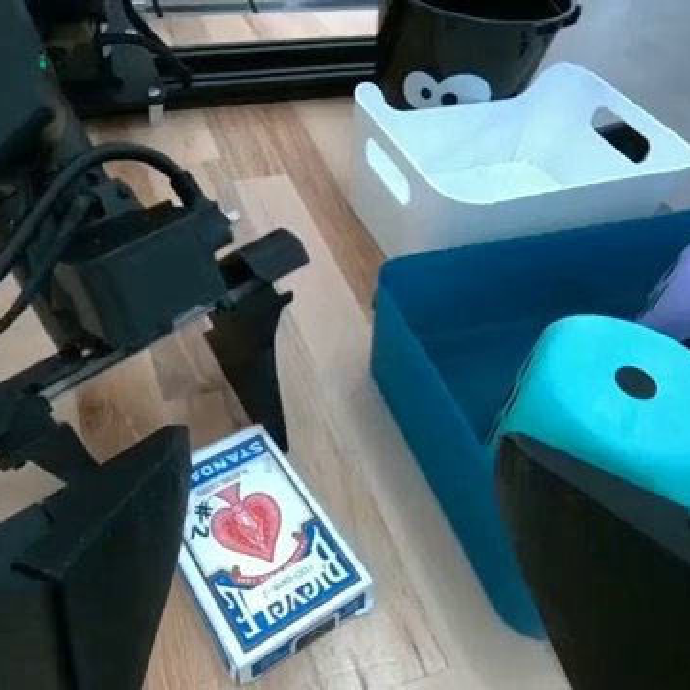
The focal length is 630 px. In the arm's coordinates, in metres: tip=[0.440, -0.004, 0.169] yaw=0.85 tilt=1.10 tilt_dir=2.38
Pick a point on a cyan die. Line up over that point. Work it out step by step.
Cyan die: pixel (616, 395)
Going straight down, the gripper lands: below the image
Error right in the image ≈ 0.132 m
Error up in the image ≈ 0.097 m
Image right, in the arm's axes = (cos(yaw), sin(yaw)) = (cos(0.85), sin(0.85)) = (0.660, 0.751)
Image up, in the arm's axes = (-sin(yaw), cos(yaw)) = (-0.751, 0.660)
Move = error right * image right + error up * image up = 0.132 * (0.660, 0.751) + 0.097 * (-0.751, 0.660) = (0.014, 0.163) m
New position = tip + move = (0.440, -0.004) + (0.014, 0.163) = (0.454, 0.159) m
Distance to move = sqrt(0.014^2 + 0.163^2) = 0.164 m
Lined up already (within 0.02 m)? 0.164 >= 0.02, so no
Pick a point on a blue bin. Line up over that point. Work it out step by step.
Blue bin: pixel (470, 299)
Going straight down, the gripper lands: below the image
Error right in the image ≈ 0.109 m
Error up in the image ≈ 0.208 m
Image right, in the arm's axes = (cos(yaw), sin(yaw)) = (cos(0.85), sin(0.85)) = (0.660, 0.751)
Image up, in the arm's axes = (-sin(yaw), cos(yaw)) = (-0.751, 0.660)
Move = error right * image right + error up * image up = 0.109 * (0.660, 0.751) + 0.208 * (-0.751, 0.660) = (-0.084, 0.219) m
New position = tip + move = (0.440, -0.004) + (-0.084, 0.219) = (0.356, 0.215) m
Distance to move = sqrt((-0.084)^2 + 0.219^2) = 0.235 m
Lined up already (within 0.02 m)? 0.235 >= 0.02, so no
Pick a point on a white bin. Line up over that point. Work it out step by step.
White bin: pixel (501, 169)
Going straight down, the gripper lands: below the image
Error right in the image ≈ 0.171 m
Error up in the image ≈ 0.377 m
Image right, in the arm's axes = (cos(yaw), sin(yaw)) = (cos(0.85), sin(0.85)) = (0.660, 0.751)
Image up, in the arm's axes = (-sin(yaw), cos(yaw)) = (-0.751, 0.660)
Move = error right * image right + error up * image up = 0.171 * (0.660, 0.751) + 0.377 * (-0.751, 0.660) = (-0.170, 0.377) m
New position = tip + move = (0.440, -0.004) + (-0.170, 0.377) = (0.270, 0.373) m
Distance to move = sqrt((-0.170)^2 + 0.377^2) = 0.414 m
Lined up already (within 0.02 m)? 0.414 >= 0.02, so no
